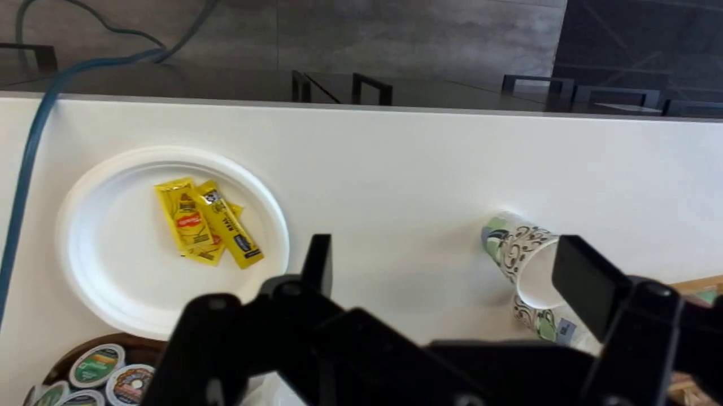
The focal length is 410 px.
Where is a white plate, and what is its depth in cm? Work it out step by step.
Location: (129, 275)
Edges: (67, 280), (268, 190)
Apparent span = sqrt((268 - 67)^2 + (280 - 190)^2) = 220 px
True span ≈ 22.3 cm
Distance = focal length * true span / apparent span = 410 * 22.3 / 220 = 41.6 cm
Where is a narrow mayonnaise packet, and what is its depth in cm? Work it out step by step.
Location: (239, 243)
Edges: (200, 185), (252, 263)
Apparent span = sqrt((252 - 200)^2 + (263 - 185)^2) = 94 px
True span ≈ 10.5 cm
Distance = focal length * true span / apparent span = 410 * 10.5 / 94 = 45.8 cm
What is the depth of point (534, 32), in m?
1.387
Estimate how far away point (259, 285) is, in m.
0.479
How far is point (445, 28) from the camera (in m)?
1.322
